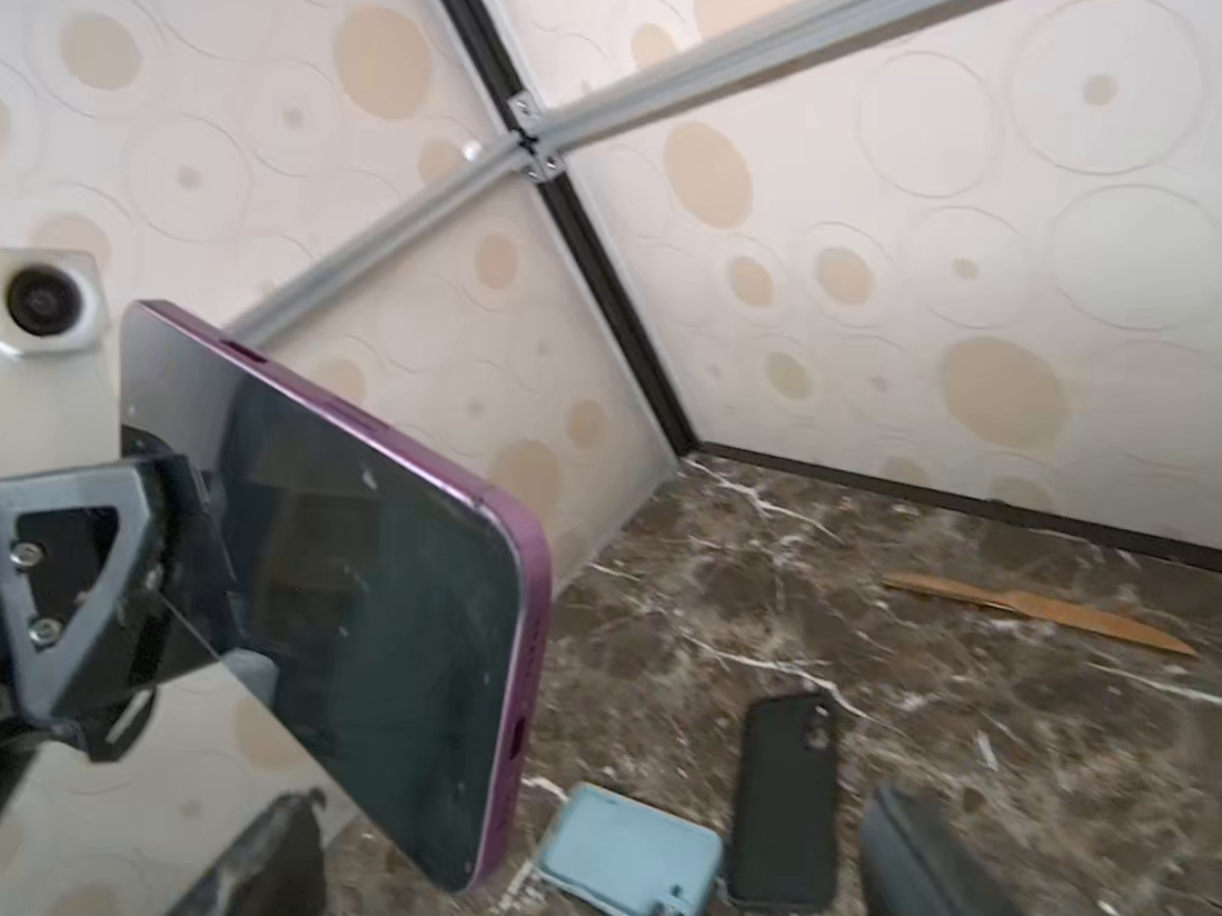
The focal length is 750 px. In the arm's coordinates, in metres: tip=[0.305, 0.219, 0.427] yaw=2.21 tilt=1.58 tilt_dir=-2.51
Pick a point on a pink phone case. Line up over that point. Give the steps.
Pink phone case: at (485, 499)
Where the gripper would land: below the picture
Gap right in the picture ≈ -0.004 m
Gap up in the picture ≈ 0.038 m
Picture right, in the arm's axes = (cos(yaw), sin(yaw)) = (cos(2.21), sin(2.21)) = (-0.597, 0.803)
Picture up, in the arm's axes = (-sin(yaw), cos(yaw)) = (-0.803, -0.597)
Move = gap right × picture right + gap up × picture up = -0.004 × (-0.597, 0.803) + 0.038 × (-0.803, -0.597) = (-0.028, -0.026) m
Goal = tip + move = (0.305, 0.219) + (-0.028, -0.026) = (0.277, 0.193) m
Distance to move = √((-0.028)² + (-0.026)²) = 0.038 m
Lined up before the move (within 0.02 m)? 0.038 ≥ 0.02, so no
